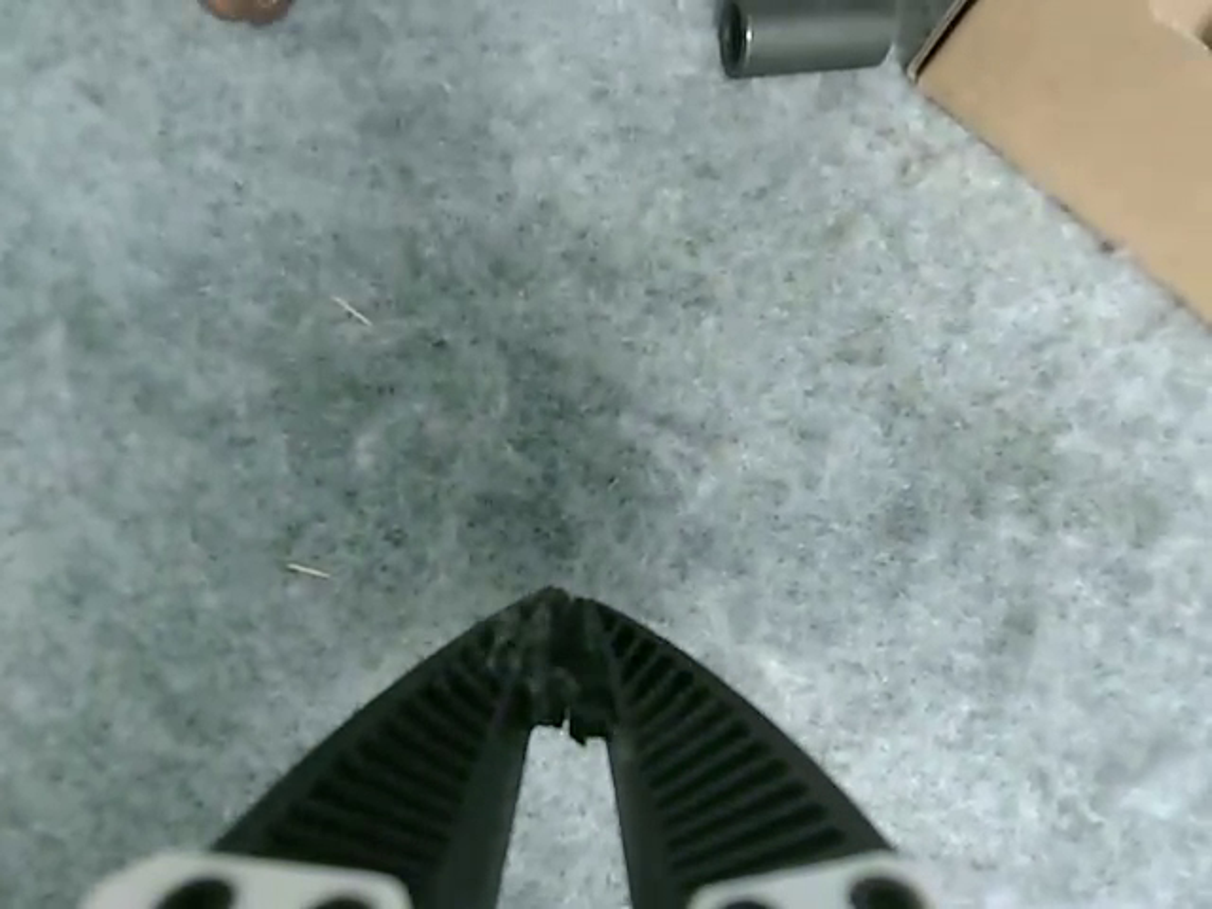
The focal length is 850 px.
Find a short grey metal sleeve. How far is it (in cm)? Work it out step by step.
Position in the image: (767, 36)
Edges: (720, 38), (894, 38)
Apparent size = 894 − 720 = 174 px
True size ≈ 3.7 cm
Distance from the camera = focal length × true size / apparent size = 850 × 3.7 / 174 = 18.1 cm
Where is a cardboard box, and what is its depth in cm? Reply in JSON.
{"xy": [1087, 89], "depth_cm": 16.8}
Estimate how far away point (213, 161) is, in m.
0.167
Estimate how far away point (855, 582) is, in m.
0.166
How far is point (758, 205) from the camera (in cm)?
18.4
